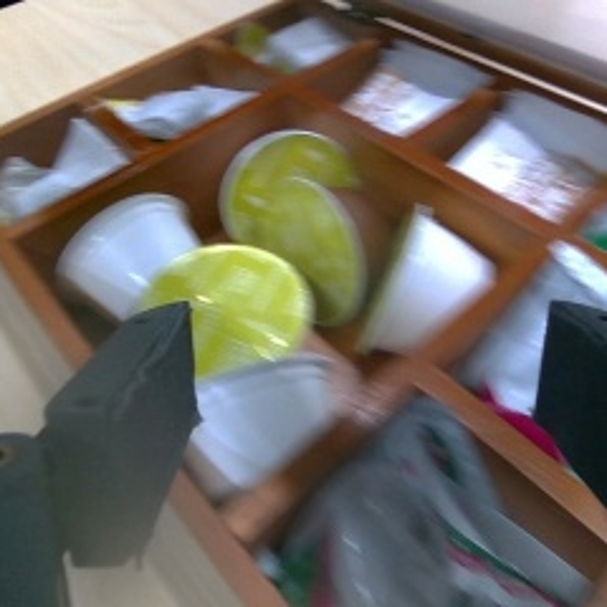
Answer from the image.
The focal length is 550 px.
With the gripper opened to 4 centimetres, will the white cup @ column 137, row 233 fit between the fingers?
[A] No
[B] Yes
[B] Yes

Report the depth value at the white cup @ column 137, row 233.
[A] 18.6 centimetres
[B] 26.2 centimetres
[A] 18.6 centimetres

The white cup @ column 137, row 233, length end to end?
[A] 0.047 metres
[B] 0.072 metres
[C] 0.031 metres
[A] 0.047 metres

